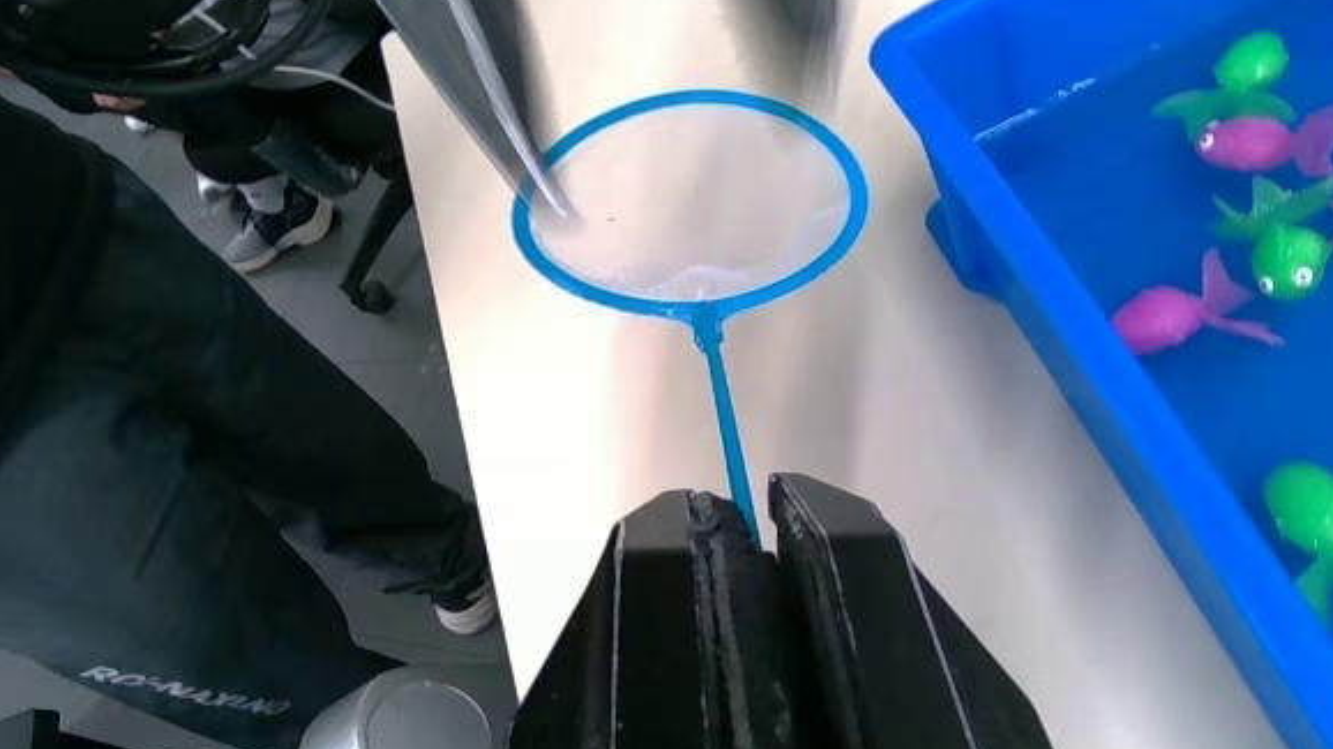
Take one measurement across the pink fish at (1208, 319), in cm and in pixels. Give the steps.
Actual size ≈ 3.0 cm
Edges: (1156, 351), (1251, 293)
Size in pixels = √((1251 − 1156)² + (351 − 293)²) = 111 px
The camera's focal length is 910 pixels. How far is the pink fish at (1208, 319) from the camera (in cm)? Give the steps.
Distance = focal length × actual size ÷ size in pixels = 910 × 3.0 ÷ 111 = 24.6 cm
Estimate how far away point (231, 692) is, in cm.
80.9
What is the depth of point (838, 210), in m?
0.174
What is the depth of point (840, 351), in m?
0.323
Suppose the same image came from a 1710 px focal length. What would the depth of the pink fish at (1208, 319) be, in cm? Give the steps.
Distance = focal length × actual size ÷ size in pixels = 1710 × 3.0 ÷ 111 = 46.2 cm
